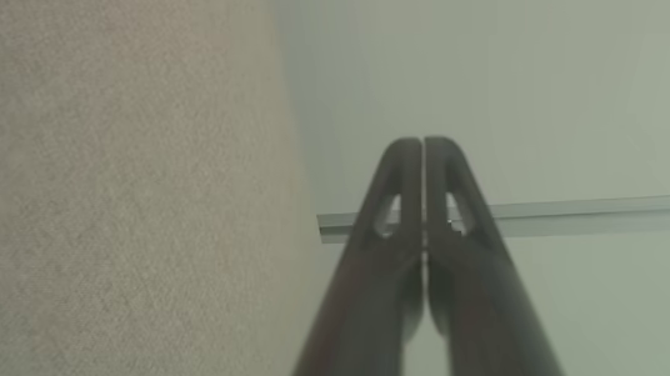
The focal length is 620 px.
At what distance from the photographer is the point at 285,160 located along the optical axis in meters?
0.480

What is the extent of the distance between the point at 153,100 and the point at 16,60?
7.8 centimetres

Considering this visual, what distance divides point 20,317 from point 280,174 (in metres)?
0.259

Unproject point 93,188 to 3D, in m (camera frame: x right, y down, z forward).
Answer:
(-0.087, -0.001, 0.241)

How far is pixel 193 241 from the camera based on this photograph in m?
0.315

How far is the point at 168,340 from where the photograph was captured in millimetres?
300

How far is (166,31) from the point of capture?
0.287m

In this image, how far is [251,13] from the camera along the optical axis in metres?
0.405

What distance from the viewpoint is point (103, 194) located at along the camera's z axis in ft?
0.809

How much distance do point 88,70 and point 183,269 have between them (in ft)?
0.366

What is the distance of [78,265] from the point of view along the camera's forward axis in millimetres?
237

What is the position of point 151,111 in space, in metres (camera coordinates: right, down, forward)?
(-0.078, -0.033, 0.276)

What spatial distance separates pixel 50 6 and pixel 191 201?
12.3cm

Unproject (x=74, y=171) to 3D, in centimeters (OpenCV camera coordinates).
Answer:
(-9.0, -0.7, 23.1)

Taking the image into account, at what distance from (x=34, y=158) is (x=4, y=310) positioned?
0.046 m

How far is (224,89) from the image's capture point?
35.3 cm

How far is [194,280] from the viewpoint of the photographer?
1.049ft

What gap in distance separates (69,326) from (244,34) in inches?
8.25
